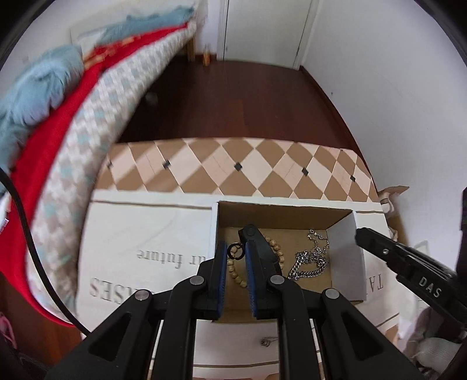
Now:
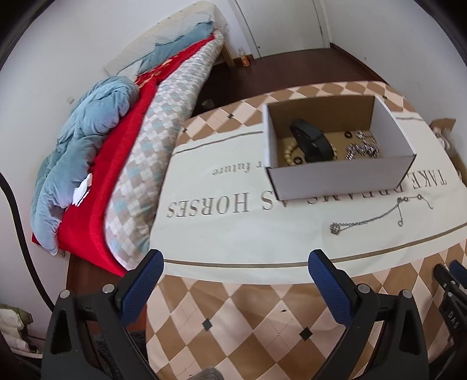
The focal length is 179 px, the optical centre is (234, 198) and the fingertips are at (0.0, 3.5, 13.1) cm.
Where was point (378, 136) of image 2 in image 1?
[333, 241]
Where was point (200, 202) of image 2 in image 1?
[125, 290]
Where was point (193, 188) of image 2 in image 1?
[116, 266]
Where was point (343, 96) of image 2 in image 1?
[313, 208]
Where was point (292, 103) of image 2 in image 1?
[249, 207]
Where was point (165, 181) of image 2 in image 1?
[84, 236]
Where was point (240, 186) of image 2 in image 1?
[169, 284]
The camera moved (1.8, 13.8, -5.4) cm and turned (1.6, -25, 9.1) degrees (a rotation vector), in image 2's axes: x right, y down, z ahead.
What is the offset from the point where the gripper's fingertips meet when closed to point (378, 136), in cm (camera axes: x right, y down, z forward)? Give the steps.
In image 1: (333, 241)
Lens distortion: too large to triangulate
Depth ≈ 19.6 cm
Right of the camera ≈ 21.9 cm
Down from the camera ≈ -9.4 cm
Offset = (right, down, depth) - fingertips = (21.9, -9.4, 19.6) - (0.0, 3.5, 13.1) = (21.9, -12.9, 6.5) cm
Between the fingers? no
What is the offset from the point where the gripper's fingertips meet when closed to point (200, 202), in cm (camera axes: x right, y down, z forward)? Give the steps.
In image 1: (125, 290)
Lens distortion: too large to triangulate
Depth ≈ 27.5 cm
Right of the camera = (x - centre x) × depth / focal length = (200 - 234) × 27.5 / 179 = -5.2 cm
Down from the camera = (y - centre y) × depth / focal length = (202 - 198) × 27.5 / 179 = 0.6 cm
Offset = (right, down, depth) - fingertips = (-5.2, 0.6, 27.5) - (0.0, 3.5, 13.1) = (-5.2, -2.9, 14.4) cm
Between the fingers? no
